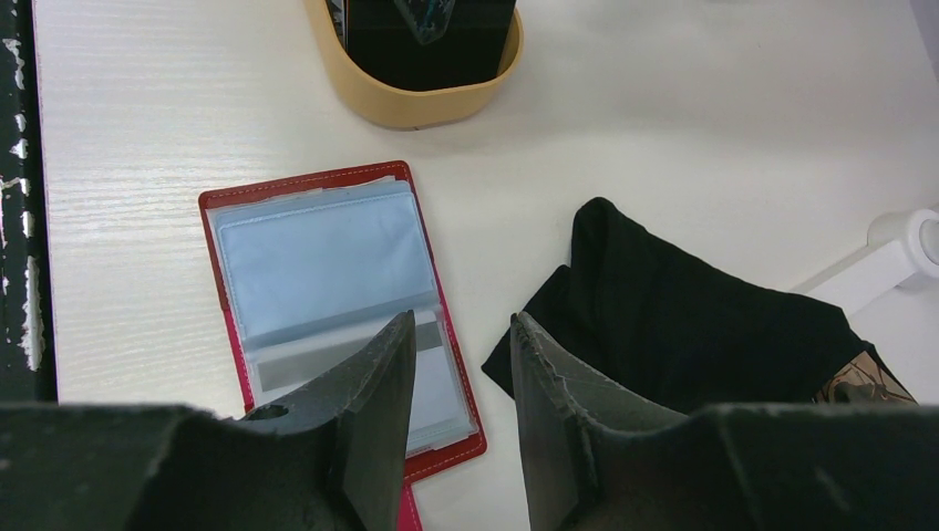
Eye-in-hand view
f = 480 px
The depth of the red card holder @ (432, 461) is 229mm.
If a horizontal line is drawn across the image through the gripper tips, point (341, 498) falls below it.
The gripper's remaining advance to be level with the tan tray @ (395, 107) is 131mm.
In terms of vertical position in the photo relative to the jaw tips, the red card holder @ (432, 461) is further down.
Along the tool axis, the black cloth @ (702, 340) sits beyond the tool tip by 53mm.
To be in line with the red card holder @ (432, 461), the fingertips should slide 15mm left.
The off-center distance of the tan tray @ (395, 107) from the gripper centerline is 34mm left.
